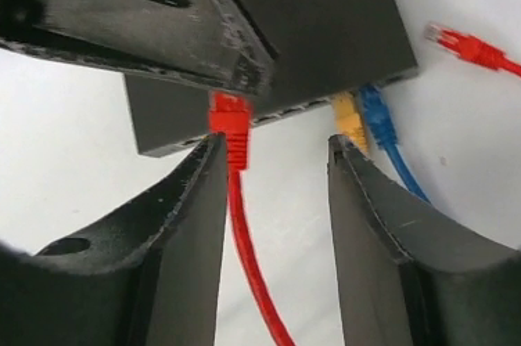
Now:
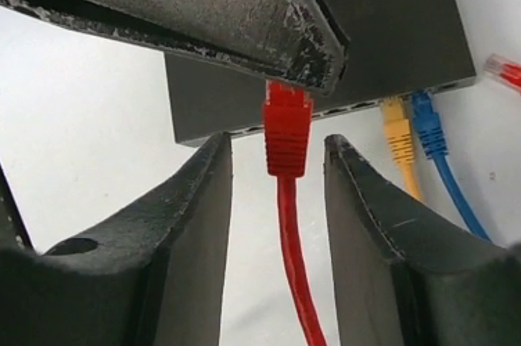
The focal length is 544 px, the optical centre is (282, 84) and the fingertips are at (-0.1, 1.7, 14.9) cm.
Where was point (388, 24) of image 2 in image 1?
[333, 24]
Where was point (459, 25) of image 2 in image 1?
[399, 22]
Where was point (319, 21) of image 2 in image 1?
[252, 40]
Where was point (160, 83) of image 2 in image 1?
[119, 100]
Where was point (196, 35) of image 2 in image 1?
[149, 57]
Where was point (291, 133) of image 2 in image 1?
[234, 134]
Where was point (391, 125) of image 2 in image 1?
[343, 120]
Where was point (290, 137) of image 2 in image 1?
[232, 137]
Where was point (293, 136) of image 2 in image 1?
[235, 136]
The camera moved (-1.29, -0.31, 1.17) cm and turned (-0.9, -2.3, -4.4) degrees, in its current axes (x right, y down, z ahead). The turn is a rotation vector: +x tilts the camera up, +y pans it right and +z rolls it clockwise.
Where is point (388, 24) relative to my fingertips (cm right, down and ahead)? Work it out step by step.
Match in image 1: (333, 24)
Lens distortion: small
Corrected for the turn = (333, 24) rotated by (0.9, 2.3, 4.4) degrees = (360, 20)
Shift in x = 360 - 388 = -28 px
Pixels from centre = 360 - 282 = 78 px
Depth = (focal length * move right - pixels from centre * move ahead) / shift = (544 * (-1.29) - 78 * 1.17) / (-28) = (-701.76 - 91.26) / (-28) = -793.02 / (-28) = 28.3 cm
Right of the camera = (x - centre x) * depth / focal length = (388 - 282) * 28.3 / 544 = 5.5 cm
Down from the camera = (y - centre y) * depth / focal length = (24 - 84) * 28.3 / 544 = -3.1 cm
Offset = (right, down, depth) - fingertips = (5.5, -3.1, 28.3) - (-0.1, 1.7, 14.9) = (5.6, -4.8, 13.4) cm
Between the fingers? no
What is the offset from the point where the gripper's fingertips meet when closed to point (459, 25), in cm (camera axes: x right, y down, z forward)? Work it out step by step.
Match in image 1: (399, 22)
Lens distortion: small
Corrected for the turn = (399, 22) rotated by (0.9, 2.3, 4.4) degrees = (427, 23)
Shift in x = 427 - 459 = -32 px
Pixels from centre = 427 - 282 = 145 px
Depth = (focal length * move right - pixels from centre * move ahead) / shift = (544 * (-1.29) - 145 * 1.17) / (-32) = (-701.76 - 169.65) / (-32) = -871.41 / (-32) = 27.2 cm
Right of the camera = (x - centre x) * depth / focal length = (459 - 282) * 27.2 / 544 = 8.8 cm
Down from the camera = (y - centre y) * depth / focal length = (25 - 84) * 27.2 / 544 = -2.9 cm
Offset = (right, down, depth) - fingertips = (8.8, -2.9, 27.2) - (-0.1, 1.7, 14.9) = (8.9, -4.6, 12.3) cm
Between the fingers? no
